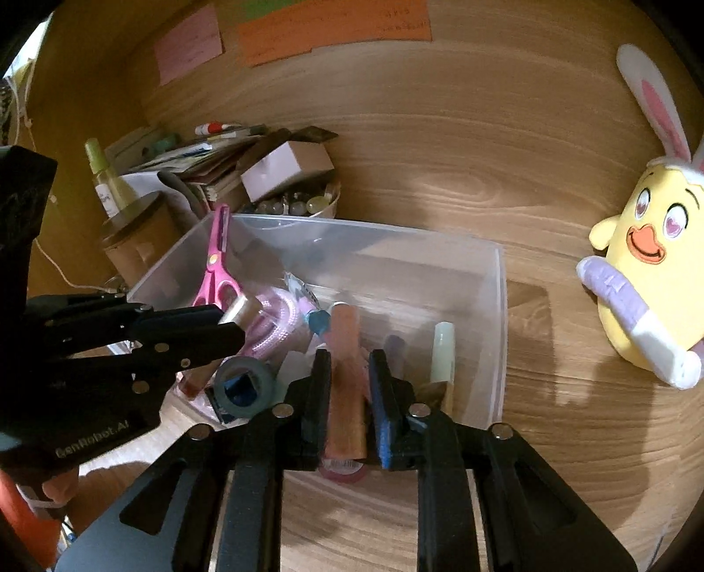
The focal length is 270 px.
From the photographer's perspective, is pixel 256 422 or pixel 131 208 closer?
pixel 256 422

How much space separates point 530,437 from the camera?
0.131 m

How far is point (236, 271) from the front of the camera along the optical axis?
0.898ft

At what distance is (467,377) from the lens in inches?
6.75

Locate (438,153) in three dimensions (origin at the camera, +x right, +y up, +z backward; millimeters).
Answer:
(90, 136, -233)

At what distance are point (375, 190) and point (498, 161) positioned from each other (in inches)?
5.52

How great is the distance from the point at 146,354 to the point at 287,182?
0.203 metres

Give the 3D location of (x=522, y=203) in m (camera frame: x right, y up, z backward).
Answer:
(0.182, 0.090, -0.227)

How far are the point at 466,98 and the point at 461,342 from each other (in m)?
0.213

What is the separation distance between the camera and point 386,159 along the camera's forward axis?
258 millimetres

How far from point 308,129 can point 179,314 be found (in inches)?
7.88

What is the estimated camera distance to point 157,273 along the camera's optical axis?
0.189 m

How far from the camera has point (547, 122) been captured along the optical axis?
158 mm

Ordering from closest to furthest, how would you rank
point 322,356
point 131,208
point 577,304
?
point 322,356 → point 577,304 → point 131,208

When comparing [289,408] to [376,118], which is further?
[376,118]

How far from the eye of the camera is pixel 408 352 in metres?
0.194

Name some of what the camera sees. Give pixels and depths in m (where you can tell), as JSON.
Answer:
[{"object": "clear plastic bin", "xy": [500, 317]}, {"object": "yellow bunny-eared plush", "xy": [638, 282]}, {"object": "peach tube", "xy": [348, 383], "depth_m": 0.119}]

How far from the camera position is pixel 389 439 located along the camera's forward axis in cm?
6.9
